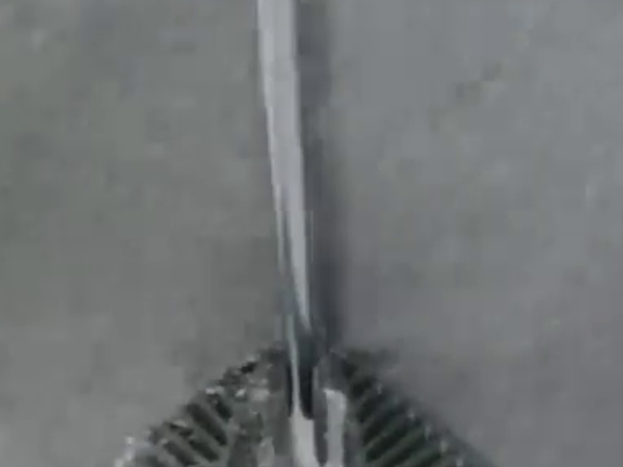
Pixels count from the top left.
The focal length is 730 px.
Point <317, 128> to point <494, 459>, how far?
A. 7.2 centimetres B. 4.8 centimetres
A
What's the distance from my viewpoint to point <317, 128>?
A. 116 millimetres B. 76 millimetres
A
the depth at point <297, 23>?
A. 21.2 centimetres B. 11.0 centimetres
B
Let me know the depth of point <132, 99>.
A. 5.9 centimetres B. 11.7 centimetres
B
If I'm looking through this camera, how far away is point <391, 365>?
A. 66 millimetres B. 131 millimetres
B
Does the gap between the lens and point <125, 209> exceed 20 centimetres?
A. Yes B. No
B
